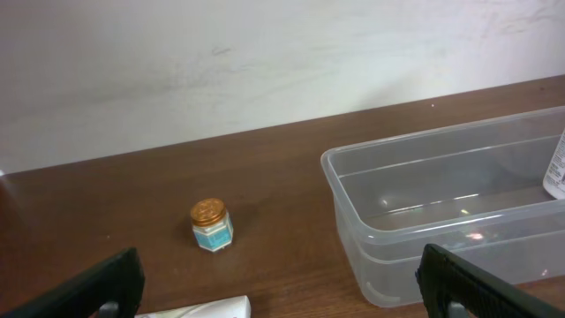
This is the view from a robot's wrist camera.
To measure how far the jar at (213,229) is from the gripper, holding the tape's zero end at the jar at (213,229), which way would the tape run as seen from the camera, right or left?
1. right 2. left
1
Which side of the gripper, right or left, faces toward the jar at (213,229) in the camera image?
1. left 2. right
1
